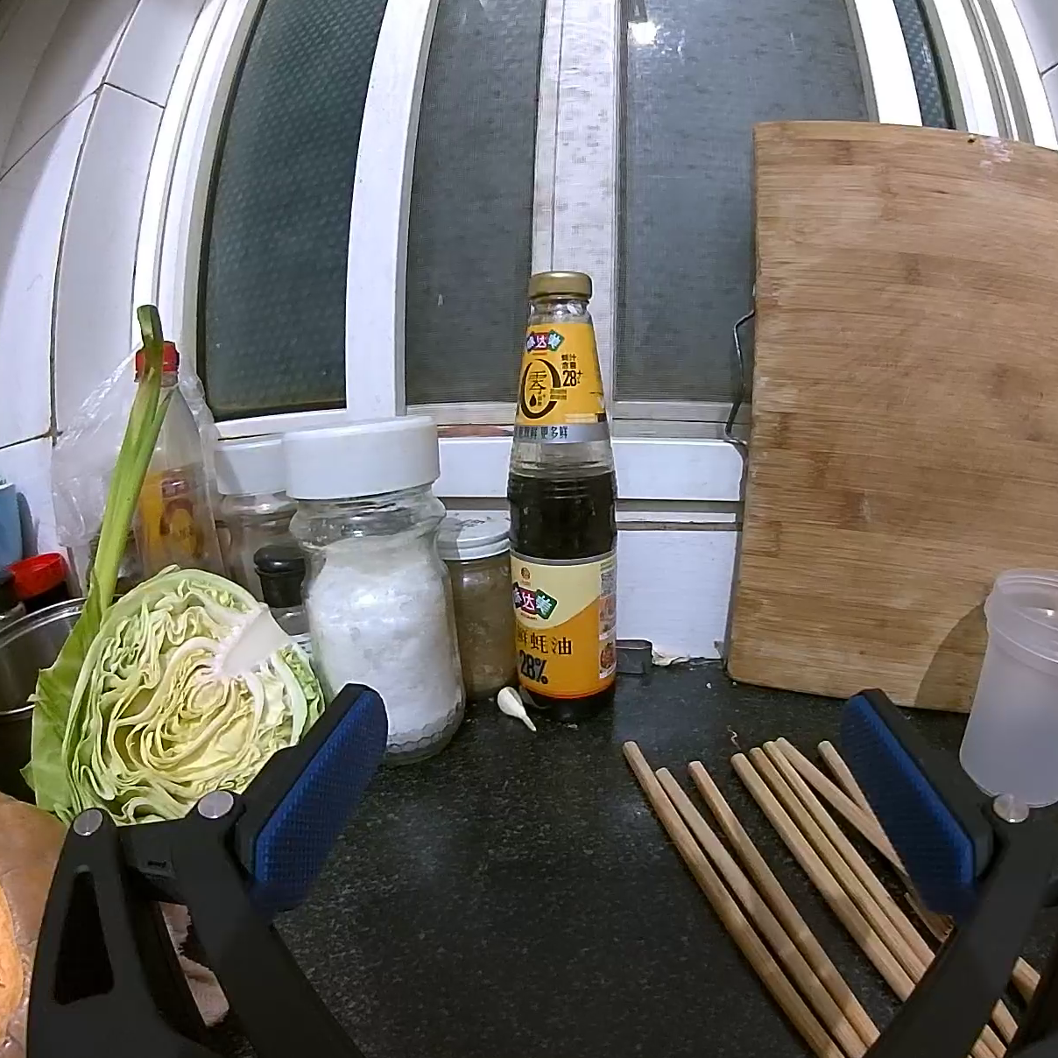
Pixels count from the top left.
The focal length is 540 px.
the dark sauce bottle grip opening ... 2.2 inches
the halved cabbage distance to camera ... 6.8 inches
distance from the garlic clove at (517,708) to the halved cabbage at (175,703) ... 7.5 inches
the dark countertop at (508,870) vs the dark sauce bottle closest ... the dark countertop
